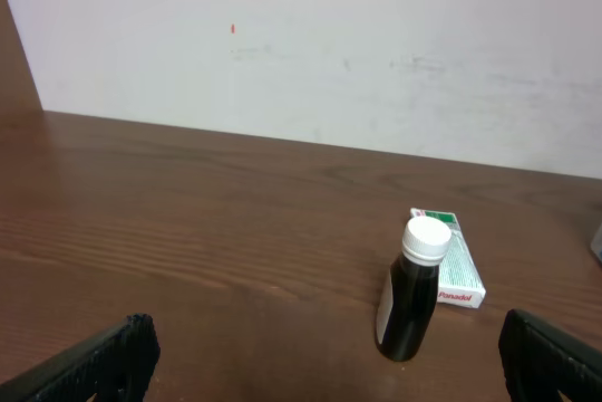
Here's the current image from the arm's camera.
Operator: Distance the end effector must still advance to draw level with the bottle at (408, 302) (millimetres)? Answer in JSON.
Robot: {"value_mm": 121}
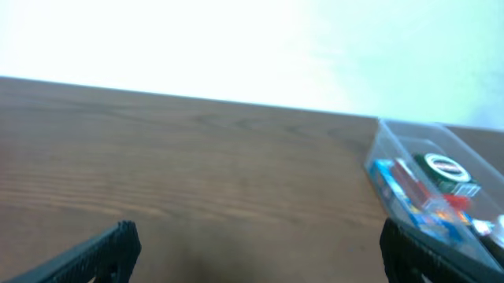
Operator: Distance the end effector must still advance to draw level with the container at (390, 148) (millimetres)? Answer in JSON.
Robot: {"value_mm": 290}
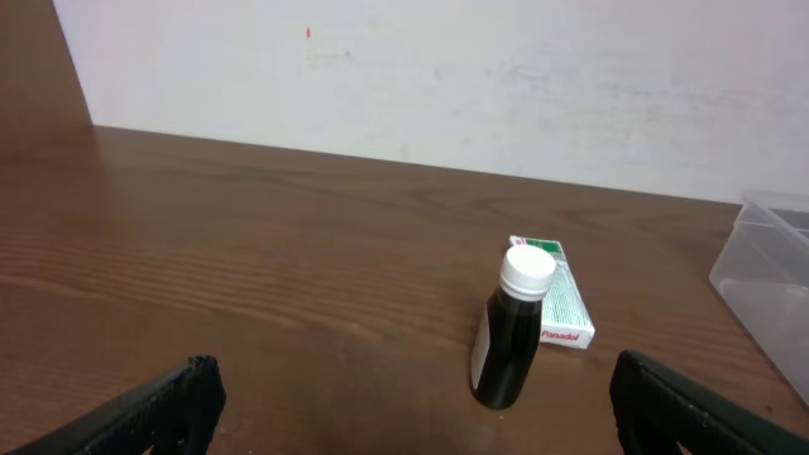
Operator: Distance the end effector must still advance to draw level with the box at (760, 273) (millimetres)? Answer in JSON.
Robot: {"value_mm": 241}
